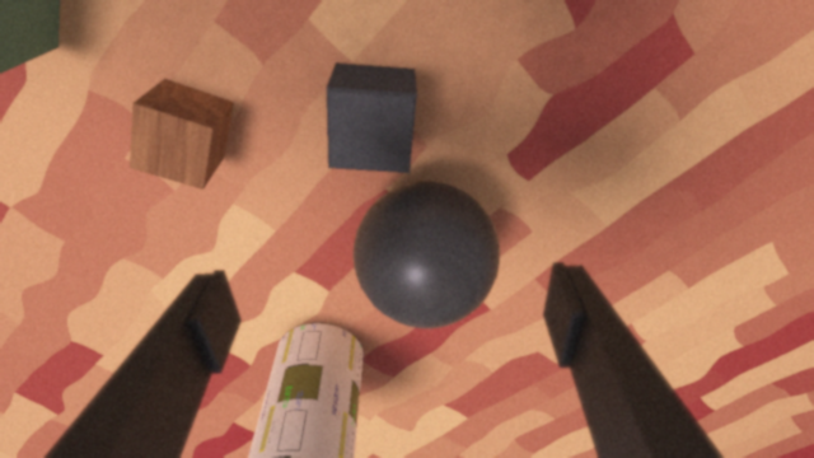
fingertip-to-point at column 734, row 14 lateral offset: 13.5 cm right
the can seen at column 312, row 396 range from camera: 24.2 cm
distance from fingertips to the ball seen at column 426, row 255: 7.8 cm
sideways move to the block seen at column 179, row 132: 8.5 cm left
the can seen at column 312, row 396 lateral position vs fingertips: 4.5 cm left
